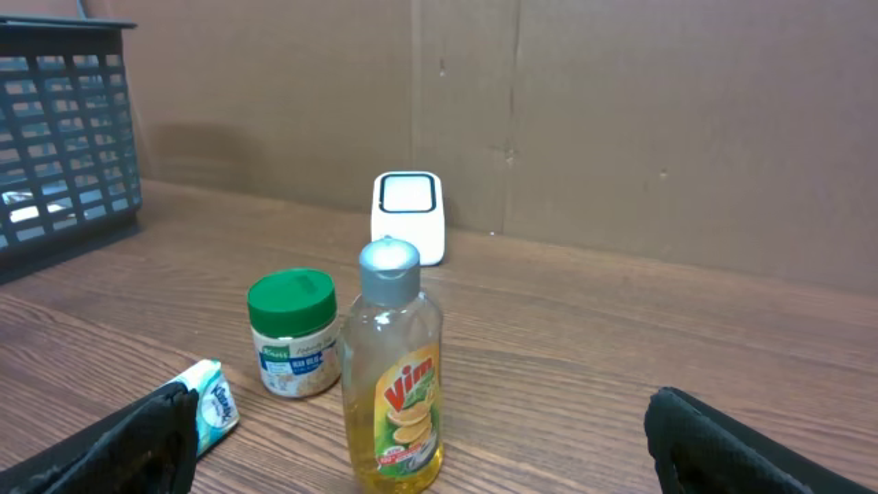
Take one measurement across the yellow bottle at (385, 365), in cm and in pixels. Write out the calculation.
Physical size ≈ 5.3 cm
Edge pixels: (342, 366), (439, 365)
Apparent size = √((439 − 342)² + (366 − 365)²) = 97 px
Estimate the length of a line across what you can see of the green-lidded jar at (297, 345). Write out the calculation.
Physical size ≈ 10.0 cm
Edge pixels: (287, 271), (305, 395)
Apparent size = √((305 − 287)² + (395 − 271)²) = 125 px
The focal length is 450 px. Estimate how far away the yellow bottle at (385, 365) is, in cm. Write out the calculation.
Distance from the camera = focal length × physical size ÷ apparent size = 450 × 5.3 ÷ 97 = 24.6 cm
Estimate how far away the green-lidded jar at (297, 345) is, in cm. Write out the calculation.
Distance from the camera = focal length × physical size ÷ apparent size = 450 × 10.0 ÷ 125 = 36.0 cm
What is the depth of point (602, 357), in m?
0.400
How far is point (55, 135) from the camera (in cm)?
51.4
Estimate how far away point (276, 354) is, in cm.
33.1
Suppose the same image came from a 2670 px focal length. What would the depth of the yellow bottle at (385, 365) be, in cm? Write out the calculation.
Distance from the camera = focal length × physical size ÷ apparent size = 2670 × 5.3 ÷ 97 = 145.9 cm
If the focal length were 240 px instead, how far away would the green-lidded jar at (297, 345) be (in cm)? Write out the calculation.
Distance from the camera = focal length × physical size ÷ apparent size = 240 × 10.0 ÷ 125 = 19.2 cm
